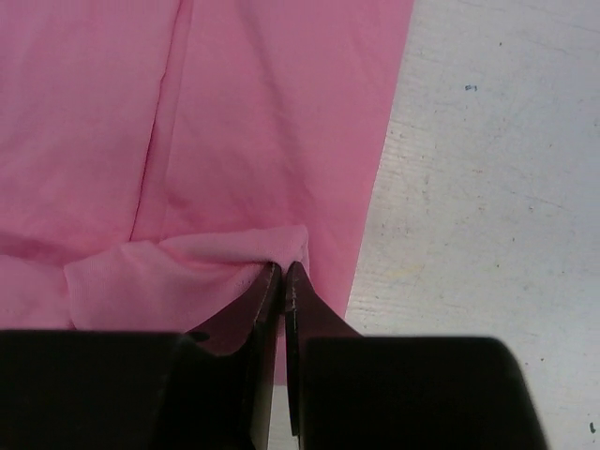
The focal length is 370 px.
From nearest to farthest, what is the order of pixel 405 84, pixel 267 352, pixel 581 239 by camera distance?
pixel 267 352 → pixel 405 84 → pixel 581 239

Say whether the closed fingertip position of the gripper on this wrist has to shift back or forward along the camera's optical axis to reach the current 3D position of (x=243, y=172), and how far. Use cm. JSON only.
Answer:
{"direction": "forward", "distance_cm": 3.3}

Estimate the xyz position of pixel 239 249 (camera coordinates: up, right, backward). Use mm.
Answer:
(-8, -26, -160)

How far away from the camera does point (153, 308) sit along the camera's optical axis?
17.1cm

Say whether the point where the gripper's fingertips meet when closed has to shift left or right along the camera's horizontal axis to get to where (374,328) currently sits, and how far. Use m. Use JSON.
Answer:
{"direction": "right", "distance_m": 0.050}

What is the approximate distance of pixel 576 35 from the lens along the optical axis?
7.80 inches

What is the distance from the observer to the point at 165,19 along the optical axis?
169 millimetres

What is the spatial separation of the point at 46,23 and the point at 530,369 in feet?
1.06

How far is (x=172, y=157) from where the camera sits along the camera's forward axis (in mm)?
178

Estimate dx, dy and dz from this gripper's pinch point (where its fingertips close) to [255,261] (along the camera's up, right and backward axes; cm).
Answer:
(0.3, -1.3, -1.0)

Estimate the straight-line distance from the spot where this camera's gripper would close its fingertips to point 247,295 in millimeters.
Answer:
45

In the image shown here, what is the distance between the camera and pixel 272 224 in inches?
7.37

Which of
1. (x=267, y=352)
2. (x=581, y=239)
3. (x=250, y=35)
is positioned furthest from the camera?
(x=581, y=239)

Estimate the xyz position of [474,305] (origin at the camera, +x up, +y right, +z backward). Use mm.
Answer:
(-44, 104, -218)

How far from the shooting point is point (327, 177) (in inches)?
7.28

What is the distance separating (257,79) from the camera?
0.577ft

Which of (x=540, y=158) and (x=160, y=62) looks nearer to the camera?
(x=160, y=62)

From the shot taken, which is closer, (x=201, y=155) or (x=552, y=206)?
(x=201, y=155)

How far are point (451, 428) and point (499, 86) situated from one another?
8.52 inches

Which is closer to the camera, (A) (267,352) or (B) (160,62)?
(A) (267,352)

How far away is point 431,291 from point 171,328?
0.473ft

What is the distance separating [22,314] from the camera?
0.574 feet

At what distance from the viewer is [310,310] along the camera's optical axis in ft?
0.31

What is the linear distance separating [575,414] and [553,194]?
0.481ft

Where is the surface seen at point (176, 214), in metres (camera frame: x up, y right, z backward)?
(0.008, -0.062, -0.183)

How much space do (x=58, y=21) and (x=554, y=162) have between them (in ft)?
0.88
